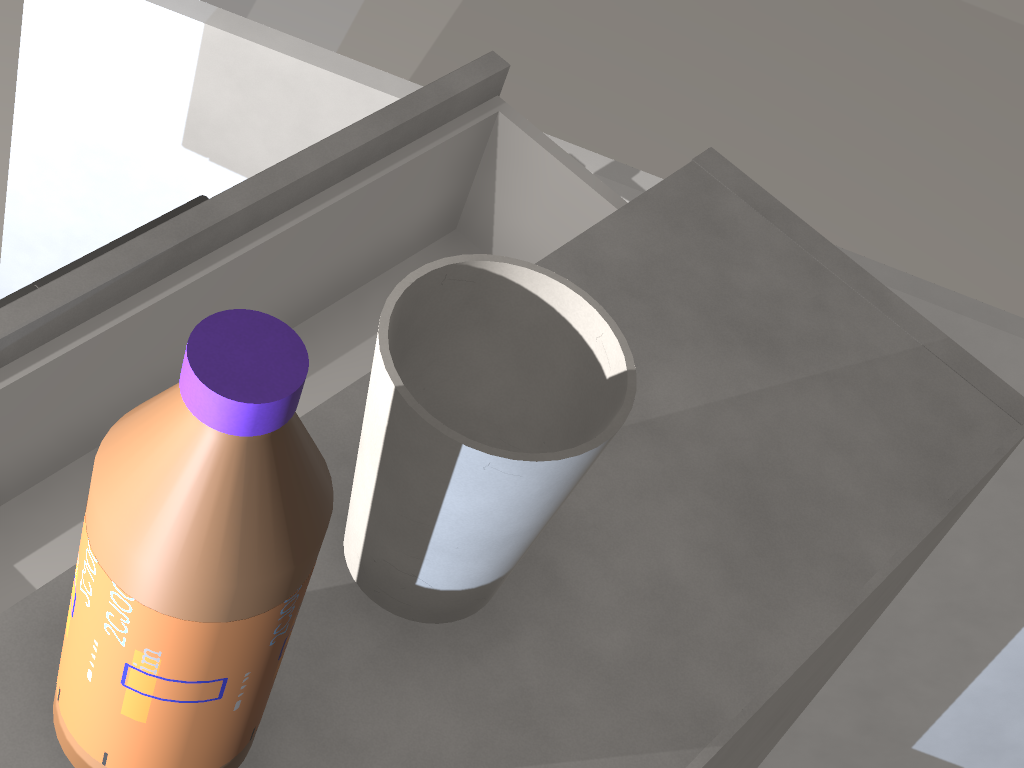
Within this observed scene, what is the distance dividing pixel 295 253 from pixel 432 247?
12.7 centimetres

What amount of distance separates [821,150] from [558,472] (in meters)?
2.60

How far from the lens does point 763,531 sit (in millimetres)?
681

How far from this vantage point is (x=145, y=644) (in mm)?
476

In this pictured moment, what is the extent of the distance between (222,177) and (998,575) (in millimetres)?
647

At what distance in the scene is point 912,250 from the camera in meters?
2.95

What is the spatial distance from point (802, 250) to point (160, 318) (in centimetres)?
28.4

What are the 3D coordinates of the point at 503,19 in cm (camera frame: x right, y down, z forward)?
(-1.5, -62.5, 303.4)

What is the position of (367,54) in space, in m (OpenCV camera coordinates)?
(-0.235, -0.535, 2.876)

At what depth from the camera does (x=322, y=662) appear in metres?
0.59

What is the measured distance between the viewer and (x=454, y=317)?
58.5 cm

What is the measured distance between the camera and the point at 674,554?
0.66 metres

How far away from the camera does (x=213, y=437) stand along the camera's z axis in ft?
1.43

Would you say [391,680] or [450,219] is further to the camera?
[450,219]

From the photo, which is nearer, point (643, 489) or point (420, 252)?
point (643, 489)

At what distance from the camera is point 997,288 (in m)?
2.94

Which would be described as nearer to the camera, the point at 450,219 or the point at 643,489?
the point at 643,489

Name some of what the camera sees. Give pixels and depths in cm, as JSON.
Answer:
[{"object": "bottle", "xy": [194, 557], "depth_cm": 44.8}]
